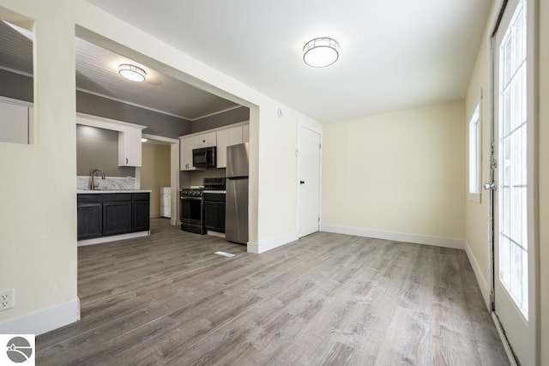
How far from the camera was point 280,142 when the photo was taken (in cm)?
366

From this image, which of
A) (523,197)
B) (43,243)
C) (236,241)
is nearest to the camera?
(523,197)

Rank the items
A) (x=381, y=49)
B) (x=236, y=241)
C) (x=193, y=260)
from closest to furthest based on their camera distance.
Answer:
(x=381, y=49) < (x=193, y=260) < (x=236, y=241)

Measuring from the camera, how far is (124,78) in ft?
11.4

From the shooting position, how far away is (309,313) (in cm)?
169

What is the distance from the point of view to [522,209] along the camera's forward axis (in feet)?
3.89

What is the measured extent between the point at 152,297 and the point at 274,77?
2.66 meters

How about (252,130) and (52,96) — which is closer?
(52,96)

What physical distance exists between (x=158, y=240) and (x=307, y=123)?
11.4ft

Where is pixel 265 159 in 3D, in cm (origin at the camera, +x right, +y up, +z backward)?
(-13, 34, -335)

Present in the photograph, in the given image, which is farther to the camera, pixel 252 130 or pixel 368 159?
pixel 368 159

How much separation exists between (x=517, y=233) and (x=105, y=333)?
2.54 meters

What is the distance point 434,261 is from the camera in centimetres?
291

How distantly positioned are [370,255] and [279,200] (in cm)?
154

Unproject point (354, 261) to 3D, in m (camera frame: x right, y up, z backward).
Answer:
(1.03, -1.00, -2.90)

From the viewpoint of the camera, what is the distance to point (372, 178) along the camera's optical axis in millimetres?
4234

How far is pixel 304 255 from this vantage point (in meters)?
3.10

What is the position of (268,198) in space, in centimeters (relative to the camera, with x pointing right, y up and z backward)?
(-10, -23, -339)

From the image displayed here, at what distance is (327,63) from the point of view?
7.34 ft

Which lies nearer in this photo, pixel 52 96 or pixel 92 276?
pixel 52 96

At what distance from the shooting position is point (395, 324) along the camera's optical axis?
5.12 ft

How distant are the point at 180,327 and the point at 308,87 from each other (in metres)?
2.95

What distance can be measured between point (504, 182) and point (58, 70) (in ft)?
9.90
